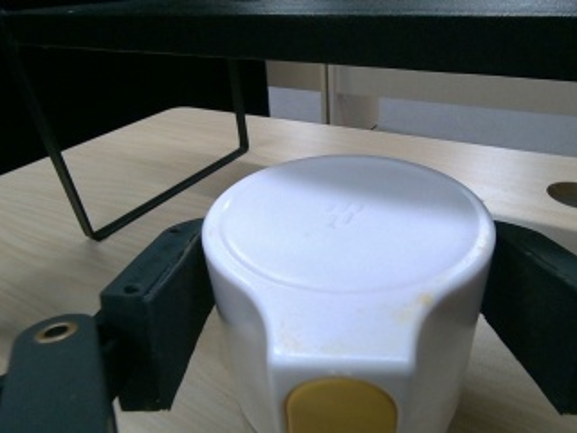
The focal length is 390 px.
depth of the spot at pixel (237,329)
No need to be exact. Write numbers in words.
Eighty-two millimetres
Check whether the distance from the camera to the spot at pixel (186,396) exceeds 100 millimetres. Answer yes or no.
Yes
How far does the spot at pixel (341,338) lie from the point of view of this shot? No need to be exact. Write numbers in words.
Sixty millimetres
